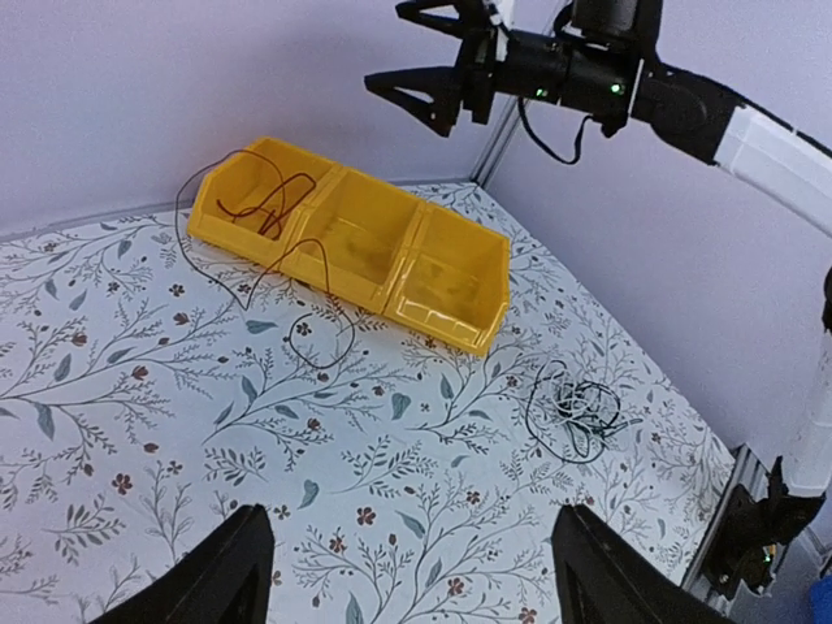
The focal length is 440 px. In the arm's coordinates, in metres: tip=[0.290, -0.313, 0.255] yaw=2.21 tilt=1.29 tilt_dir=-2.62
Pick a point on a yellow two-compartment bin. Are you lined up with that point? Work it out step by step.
Yellow two-compartment bin: pixel (408, 260)
Where the gripper would land if lowered straight down: (282, 617)
Offset right in the image ≈ 0.061 m
Offset up in the image ≈ 0.338 m
Image right, in the arm's axes = (cos(yaw), sin(yaw)) = (cos(2.21), sin(2.21)) = (-0.597, 0.803)
Image up, in the arm's axes = (-sin(yaw), cos(yaw)) = (-0.803, -0.597)
Move = offset right × image right + offset up × image up = 0.061 × (-0.597, 0.803) + 0.338 × (-0.803, -0.597) = (-0.308, -0.153) m
Goal = tip + move = (0.290, -0.313) + (-0.308, -0.153) = (-0.018, -0.466) m
Distance to move = √((-0.308)² + (-0.153)²) = 0.344 m
Lined up (within 0.02 m)? 0.344 ≥ 0.02, so no
